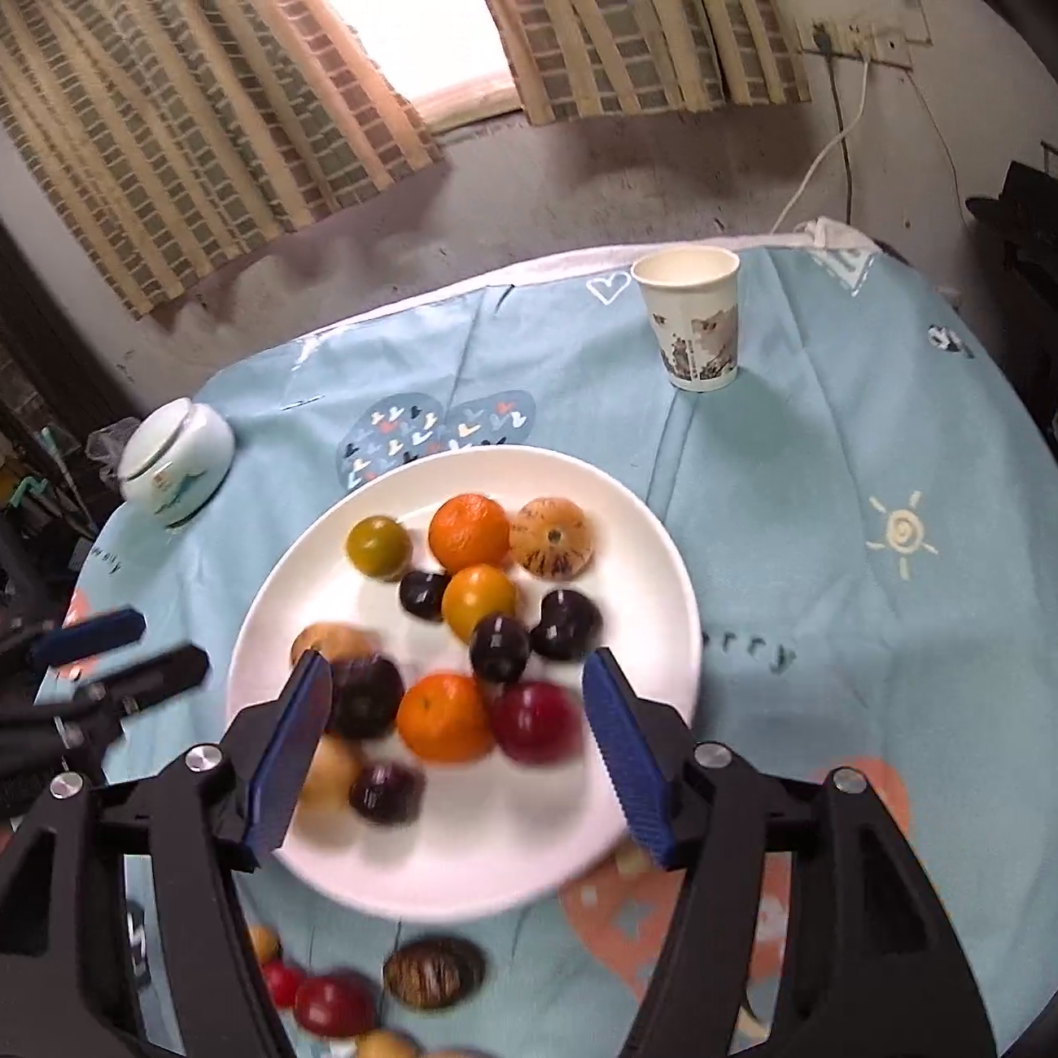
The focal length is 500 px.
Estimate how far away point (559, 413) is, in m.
0.333
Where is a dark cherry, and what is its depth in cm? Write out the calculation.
Position in the image: (567, 630)
Opposite edges: (555, 660), (580, 592)
Apparent span = √((580 − 555)² + (660 − 592)²) = 72 px
Real span ≈ 3.2 cm
Distance from the camera = focal length × real span / apparent span = 500 × 3.2 / 72 = 22.2 cm
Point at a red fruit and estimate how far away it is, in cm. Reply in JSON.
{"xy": [535, 718], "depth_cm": 18.5}
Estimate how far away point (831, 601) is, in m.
0.185
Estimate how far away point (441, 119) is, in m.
0.664
